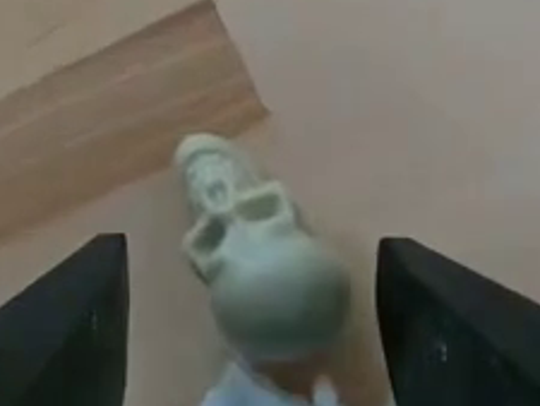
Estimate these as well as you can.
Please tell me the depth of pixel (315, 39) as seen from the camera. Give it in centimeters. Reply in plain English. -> The depth at pixel (315, 39) is 12.3 cm.
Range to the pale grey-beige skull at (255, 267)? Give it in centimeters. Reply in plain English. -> Measured from the camera, the pale grey-beige skull at (255, 267) is 10.9 cm away.
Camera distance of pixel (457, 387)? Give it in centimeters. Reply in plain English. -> The distance from the camera to pixel (457, 387) is 8.6 cm.
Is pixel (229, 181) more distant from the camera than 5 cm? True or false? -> true
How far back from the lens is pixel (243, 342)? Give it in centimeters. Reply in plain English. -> In camera coordinates, pixel (243, 342) has a depth of 11.1 cm.
